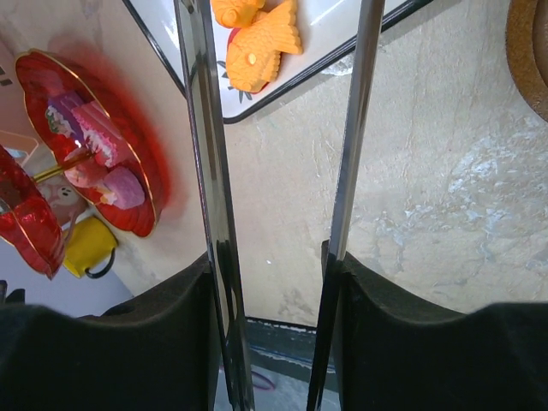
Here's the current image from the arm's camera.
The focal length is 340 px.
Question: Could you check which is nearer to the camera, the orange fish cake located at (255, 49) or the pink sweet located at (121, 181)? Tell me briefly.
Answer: the orange fish cake

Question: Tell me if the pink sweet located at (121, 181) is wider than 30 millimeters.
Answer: Yes

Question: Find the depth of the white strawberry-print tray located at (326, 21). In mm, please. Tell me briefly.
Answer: Looks like 181 millimeters.

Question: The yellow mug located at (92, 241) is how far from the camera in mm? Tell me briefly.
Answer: About 602 millimeters from the camera.

